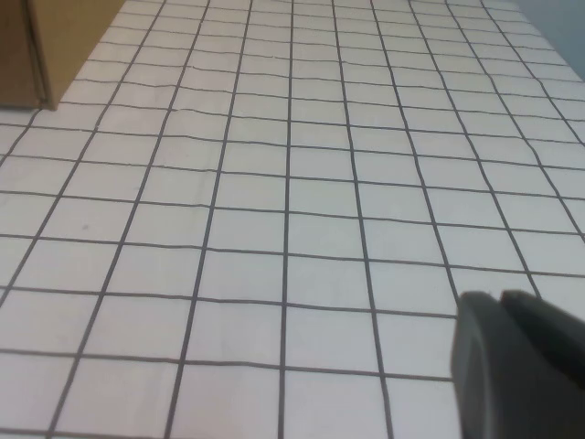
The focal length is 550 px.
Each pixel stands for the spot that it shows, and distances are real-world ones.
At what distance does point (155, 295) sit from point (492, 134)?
0.982 ft

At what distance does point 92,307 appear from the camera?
279 millimetres

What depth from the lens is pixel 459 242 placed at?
1.109 ft

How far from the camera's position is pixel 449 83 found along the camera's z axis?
0.509 metres

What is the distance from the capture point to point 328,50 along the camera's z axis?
1.792ft

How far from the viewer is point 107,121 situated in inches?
16.40

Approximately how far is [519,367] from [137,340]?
22.3 cm

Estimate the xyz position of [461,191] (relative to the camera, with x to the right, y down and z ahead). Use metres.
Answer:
(0.121, -0.023, 0.380)

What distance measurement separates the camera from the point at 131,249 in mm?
313

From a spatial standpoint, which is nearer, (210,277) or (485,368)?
(485,368)

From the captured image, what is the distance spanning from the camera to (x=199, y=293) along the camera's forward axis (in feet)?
0.958

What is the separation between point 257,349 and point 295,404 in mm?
34

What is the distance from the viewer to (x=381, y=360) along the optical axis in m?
0.267

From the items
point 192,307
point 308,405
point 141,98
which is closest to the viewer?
point 308,405

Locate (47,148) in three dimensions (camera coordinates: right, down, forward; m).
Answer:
(-0.163, -0.053, 0.383)

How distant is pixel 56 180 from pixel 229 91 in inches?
6.79

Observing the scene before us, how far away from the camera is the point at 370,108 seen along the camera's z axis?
46.2cm

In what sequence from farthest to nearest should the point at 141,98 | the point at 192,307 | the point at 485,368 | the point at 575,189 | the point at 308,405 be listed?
1. the point at 141,98
2. the point at 575,189
3. the point at 192,307
4. the point at 308,405
5. the point at 485,368

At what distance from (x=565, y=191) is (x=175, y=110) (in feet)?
0.963

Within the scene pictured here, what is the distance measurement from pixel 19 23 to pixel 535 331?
39.3 centimetres

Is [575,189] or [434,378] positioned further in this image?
[575,189]

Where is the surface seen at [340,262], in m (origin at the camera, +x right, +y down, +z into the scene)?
(0.032, 0.021, 0.318)

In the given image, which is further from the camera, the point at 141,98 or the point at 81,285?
the point at 141,98
